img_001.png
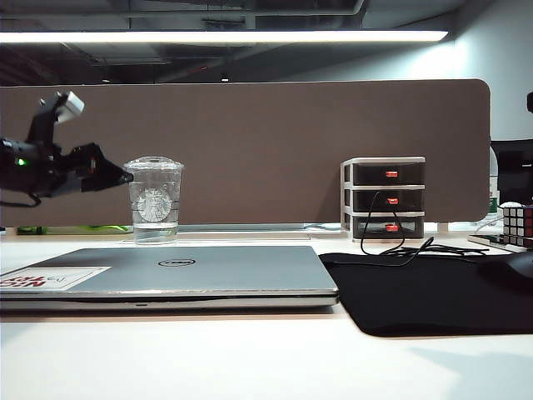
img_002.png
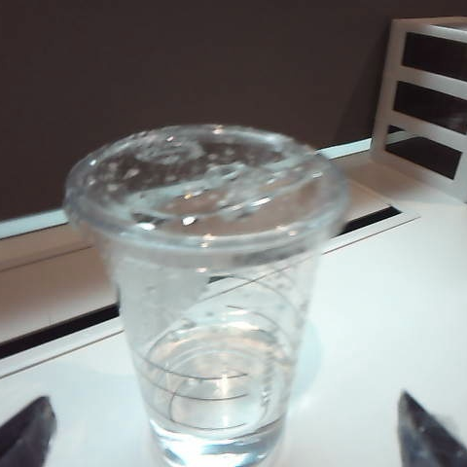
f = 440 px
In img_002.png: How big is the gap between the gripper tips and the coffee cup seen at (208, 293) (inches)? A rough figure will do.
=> 2 inches in a straight line.
